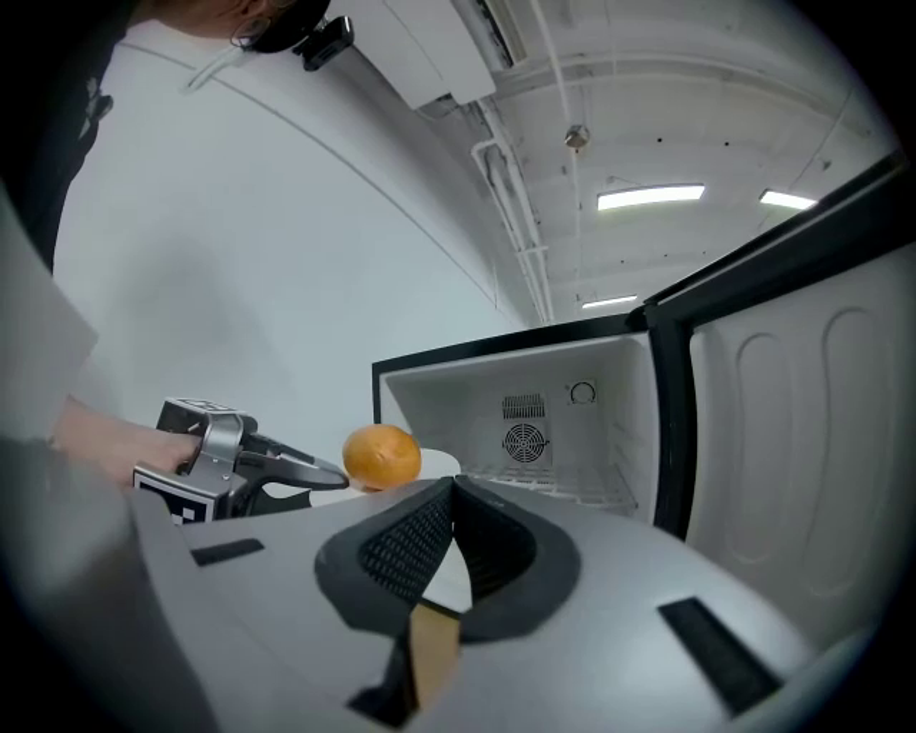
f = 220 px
**Question:** How far should the jaws open to grab the fan vent at 525,444 (m)?
**Answer:** 0.080 meters

**Question:** How far from the camera would you say the fan vent at 525,444 is (m)?
**Answer:** 0.401 meters

**Question:** What distance is the round orange-yellow food from the camera at (m)?
**Answer:** 0.196 meters

